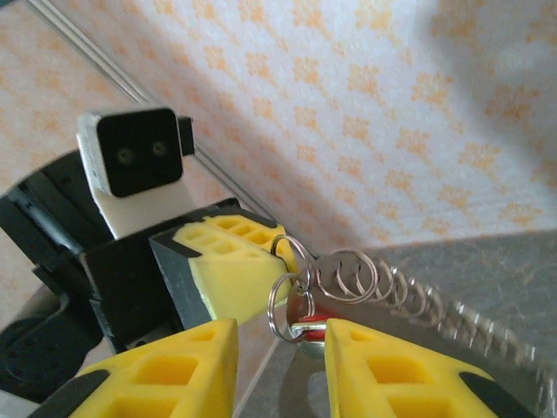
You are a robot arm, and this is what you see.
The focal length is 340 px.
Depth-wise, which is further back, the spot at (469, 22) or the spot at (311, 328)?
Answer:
spot at (469, 22)
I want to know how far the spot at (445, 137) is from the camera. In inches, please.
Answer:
19.2
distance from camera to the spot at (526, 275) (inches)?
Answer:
18.8
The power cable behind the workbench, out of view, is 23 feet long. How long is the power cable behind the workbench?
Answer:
23 feet
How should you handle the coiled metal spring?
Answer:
Gently, without overstretching or tangling it.
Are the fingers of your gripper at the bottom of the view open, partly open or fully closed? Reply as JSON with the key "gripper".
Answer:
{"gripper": "partly open"}
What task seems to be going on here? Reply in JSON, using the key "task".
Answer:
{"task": "two grippers working together to handle metal rings attached to a coiled spring"}
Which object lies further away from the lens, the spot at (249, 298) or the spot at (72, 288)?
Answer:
spot at (72, 288)
